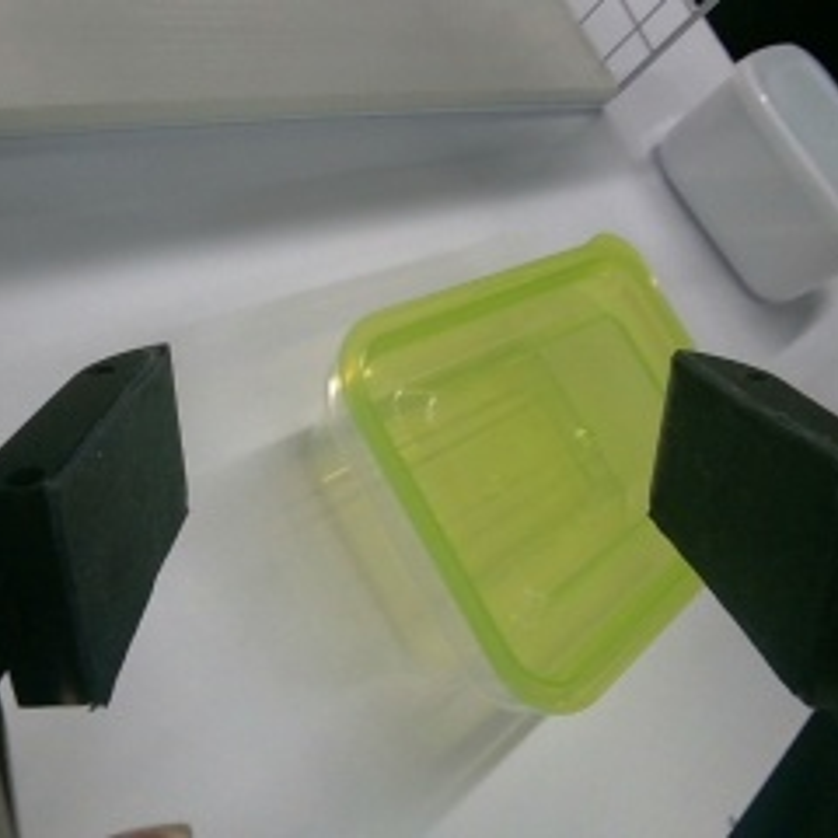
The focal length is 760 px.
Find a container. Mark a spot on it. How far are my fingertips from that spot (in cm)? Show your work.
Where the fingertips would meet: at (438, 432), depth ≈ 11.2 cm
Container: at (501, 378), depth ≈ 28.2 cm
Ahead = object depth - fingertip depth = 28.2 - 11.2 = 17.0 cm
Right of the fingertips ≈ 3.9 cm
Down from the fingertips ≈ -1.7 cm
Distance = √(ahead² + right² + down²) = √(17.0² + 3.9² + (-1.7)²) = 17.5 cm
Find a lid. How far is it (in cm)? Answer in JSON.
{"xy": [794, 99], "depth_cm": 38.3}
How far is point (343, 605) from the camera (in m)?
0.213
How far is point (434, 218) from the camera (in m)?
0.304
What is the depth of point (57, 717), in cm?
16.6
